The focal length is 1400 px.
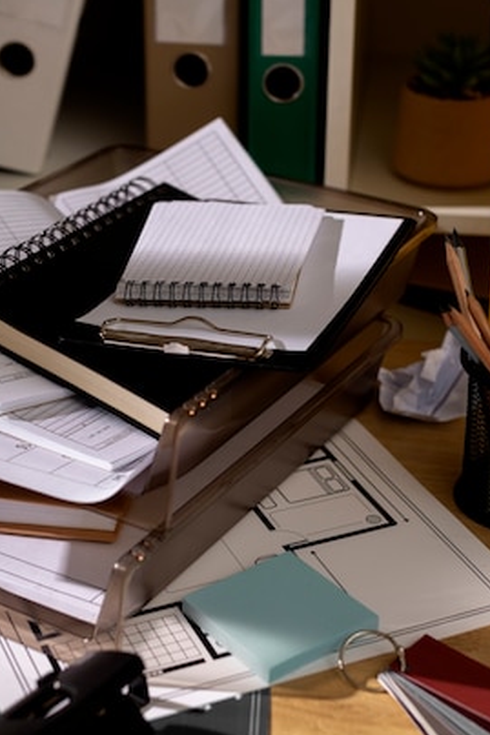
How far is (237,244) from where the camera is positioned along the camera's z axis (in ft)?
3.23

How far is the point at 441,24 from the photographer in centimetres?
146

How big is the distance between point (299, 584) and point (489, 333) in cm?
21

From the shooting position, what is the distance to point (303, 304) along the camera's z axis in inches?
37.0

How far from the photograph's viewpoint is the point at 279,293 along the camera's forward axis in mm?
934

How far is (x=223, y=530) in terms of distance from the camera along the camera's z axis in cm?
91

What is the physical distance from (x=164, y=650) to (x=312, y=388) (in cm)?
26

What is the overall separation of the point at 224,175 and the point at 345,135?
114 mm

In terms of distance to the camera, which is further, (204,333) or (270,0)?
(270,0)

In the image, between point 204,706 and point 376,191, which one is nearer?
point 204,706

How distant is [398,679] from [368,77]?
2.68 ft

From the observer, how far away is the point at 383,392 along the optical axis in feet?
3.49

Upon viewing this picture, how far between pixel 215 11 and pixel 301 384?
369 mm

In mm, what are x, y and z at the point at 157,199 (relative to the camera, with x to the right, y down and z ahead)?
(-67, -130, 1077)

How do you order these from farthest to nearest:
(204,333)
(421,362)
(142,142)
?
1. (142,142)
2. (421,362)
3. (204,333)

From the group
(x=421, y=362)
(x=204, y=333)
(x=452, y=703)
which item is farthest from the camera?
(x=421, y=362)

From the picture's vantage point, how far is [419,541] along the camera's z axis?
2.98ft

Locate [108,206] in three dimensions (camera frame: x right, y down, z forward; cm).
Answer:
(-11, -12, 107)

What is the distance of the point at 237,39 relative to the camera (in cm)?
118

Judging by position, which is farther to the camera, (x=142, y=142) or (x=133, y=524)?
(x=142, y=142)

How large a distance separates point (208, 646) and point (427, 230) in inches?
16.4

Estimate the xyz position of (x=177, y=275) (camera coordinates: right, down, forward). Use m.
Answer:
(-0.05, -0.06, 0.95)

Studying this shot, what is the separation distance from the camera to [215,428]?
34.4 inches
